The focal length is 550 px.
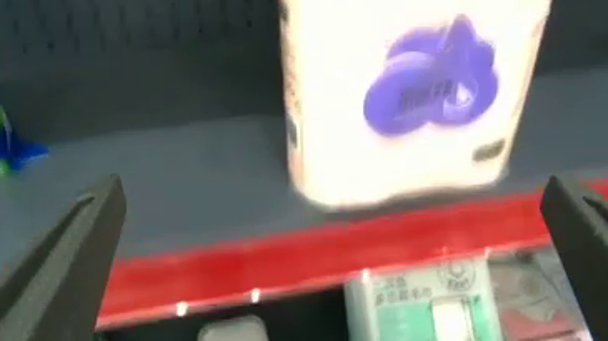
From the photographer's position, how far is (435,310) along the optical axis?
68.0cm

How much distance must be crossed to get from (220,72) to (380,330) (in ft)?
1.21

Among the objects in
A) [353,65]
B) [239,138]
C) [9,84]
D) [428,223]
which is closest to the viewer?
[353,65]

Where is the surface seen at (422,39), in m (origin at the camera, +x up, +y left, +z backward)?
(0.067, -0.061, -0.289)

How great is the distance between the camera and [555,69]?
1.613 feet

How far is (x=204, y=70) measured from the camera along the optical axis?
1.703 ft

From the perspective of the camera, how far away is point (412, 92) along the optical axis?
0.31 m

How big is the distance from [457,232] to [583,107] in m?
0.17

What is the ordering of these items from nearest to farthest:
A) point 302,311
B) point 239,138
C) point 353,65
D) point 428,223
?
point 353,65 → point 428,223 → point 239,138 → point 302,311

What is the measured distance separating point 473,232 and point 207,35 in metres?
0.34

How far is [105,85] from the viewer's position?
1.641 feet

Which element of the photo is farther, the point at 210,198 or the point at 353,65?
the point at 210,198

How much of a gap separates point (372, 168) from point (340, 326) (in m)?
0.48

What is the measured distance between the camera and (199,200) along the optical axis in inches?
14.59

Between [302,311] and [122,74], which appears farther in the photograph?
[302,311]

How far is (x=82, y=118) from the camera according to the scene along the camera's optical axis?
18.04 inches

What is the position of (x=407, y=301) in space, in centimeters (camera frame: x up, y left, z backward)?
(-16.7, -13.1, -67.8)

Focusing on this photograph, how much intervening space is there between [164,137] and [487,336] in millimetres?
486

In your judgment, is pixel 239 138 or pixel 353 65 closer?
pixel 353 65

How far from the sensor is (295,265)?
35.1 cm

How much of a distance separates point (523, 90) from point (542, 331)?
50.3 centimetres

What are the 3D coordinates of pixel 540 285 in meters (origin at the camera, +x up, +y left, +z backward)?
(-0.167, -0.342, -0.779)

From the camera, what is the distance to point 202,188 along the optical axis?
1.250 ft
